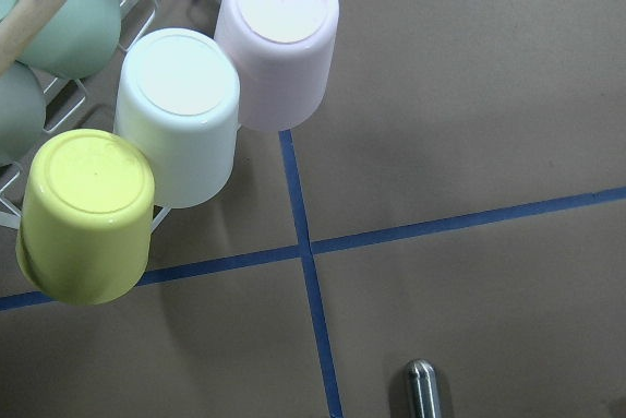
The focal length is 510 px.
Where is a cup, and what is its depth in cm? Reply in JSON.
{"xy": [84, 235], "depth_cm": 23.9}
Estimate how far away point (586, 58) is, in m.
0.407
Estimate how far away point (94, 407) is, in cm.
38.2
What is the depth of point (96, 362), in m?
0.384
